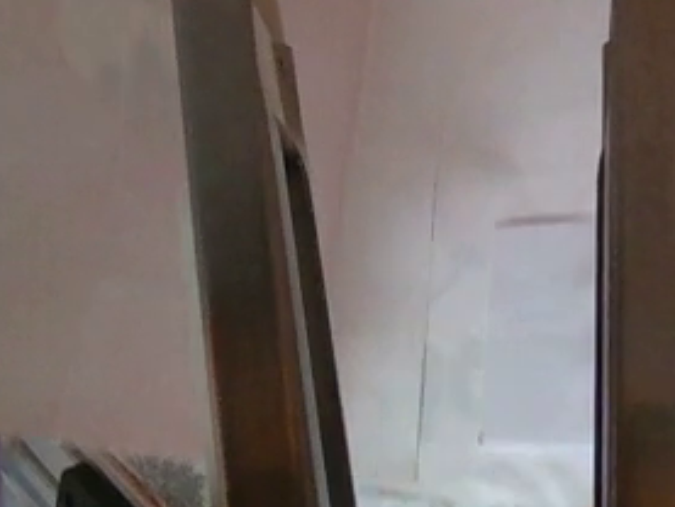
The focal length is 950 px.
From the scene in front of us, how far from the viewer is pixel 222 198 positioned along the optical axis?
0.272 feet

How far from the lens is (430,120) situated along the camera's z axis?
0.288 metres

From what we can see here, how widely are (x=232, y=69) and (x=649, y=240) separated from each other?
1.53 inches

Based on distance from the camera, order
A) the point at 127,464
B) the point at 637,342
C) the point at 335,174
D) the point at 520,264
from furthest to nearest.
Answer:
the point at 127,464 > the point at 335,174 > the point at 520,264 > the point at 637,342

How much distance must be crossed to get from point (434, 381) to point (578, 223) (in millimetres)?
78

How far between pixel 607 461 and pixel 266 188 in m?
0.036

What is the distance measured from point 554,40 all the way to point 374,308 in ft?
0.369

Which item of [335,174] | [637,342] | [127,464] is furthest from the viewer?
[127,464]

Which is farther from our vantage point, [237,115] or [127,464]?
[127,464]

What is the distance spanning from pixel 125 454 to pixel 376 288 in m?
0.190

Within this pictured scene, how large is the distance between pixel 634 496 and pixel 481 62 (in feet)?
0.697

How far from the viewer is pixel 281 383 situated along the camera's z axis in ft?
0.259

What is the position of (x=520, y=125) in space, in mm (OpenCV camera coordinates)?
(52, -36, 265)

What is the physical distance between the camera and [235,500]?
0.077m

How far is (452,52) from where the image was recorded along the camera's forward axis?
277 mm

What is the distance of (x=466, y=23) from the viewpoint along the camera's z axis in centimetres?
27.1

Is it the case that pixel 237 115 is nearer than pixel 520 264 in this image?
Yes

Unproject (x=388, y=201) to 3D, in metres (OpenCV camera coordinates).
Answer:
(0.017, -0.017, 0.306)

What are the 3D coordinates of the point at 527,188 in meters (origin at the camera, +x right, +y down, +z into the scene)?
(0.055, -0.019, 0.268)

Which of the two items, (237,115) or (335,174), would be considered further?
(335,174)

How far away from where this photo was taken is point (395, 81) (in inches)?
11.59

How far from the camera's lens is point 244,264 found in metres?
0.081

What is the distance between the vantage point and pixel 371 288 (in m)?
0.319
